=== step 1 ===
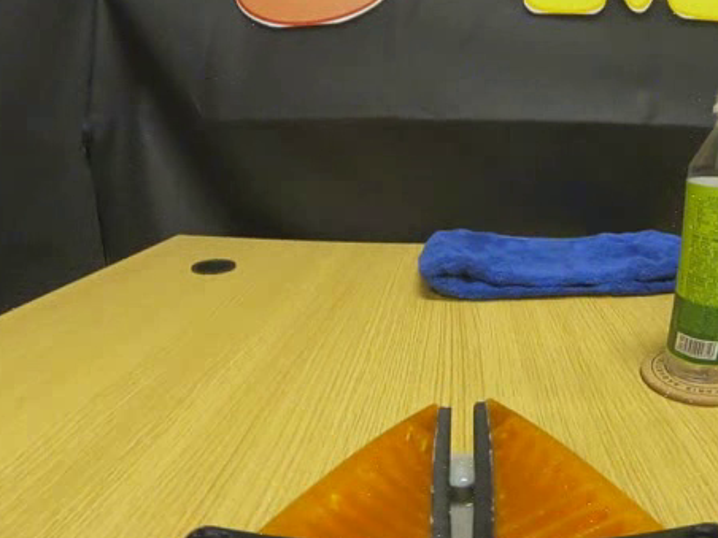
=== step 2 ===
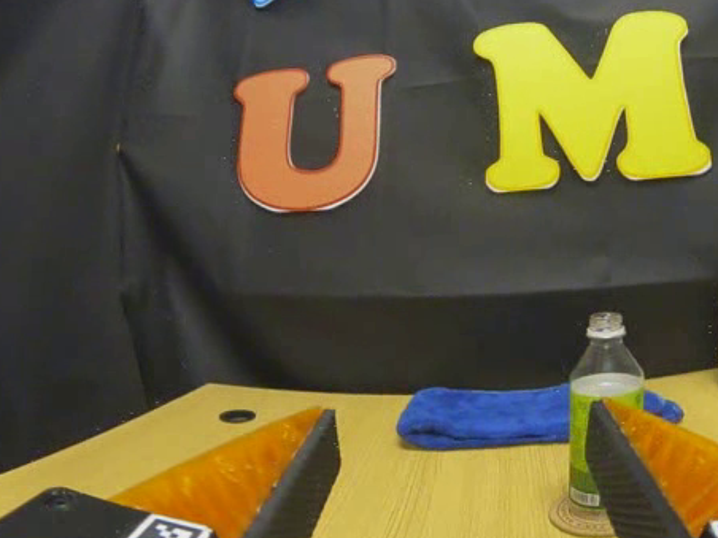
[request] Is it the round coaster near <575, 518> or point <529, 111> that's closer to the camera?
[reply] The round coaster near <575, 518>.
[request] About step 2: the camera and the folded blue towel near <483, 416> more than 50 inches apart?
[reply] Nope.
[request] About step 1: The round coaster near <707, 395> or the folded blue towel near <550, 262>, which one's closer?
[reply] The round coaster.
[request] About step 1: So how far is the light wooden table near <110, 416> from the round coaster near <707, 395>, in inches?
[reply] 14.4 inches.
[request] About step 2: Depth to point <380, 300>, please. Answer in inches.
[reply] 30.4 inches.
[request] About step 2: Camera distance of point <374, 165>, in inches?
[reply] 30.7 inches.
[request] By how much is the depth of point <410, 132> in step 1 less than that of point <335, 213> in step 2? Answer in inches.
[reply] 6.9 inches.
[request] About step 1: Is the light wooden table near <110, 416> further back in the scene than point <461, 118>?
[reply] Nope.
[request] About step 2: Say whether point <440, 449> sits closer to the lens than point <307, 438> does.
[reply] Nope.
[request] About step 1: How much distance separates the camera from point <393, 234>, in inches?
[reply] 27.0 inches.
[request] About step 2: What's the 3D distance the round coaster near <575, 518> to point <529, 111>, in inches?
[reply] 23.9 inches.
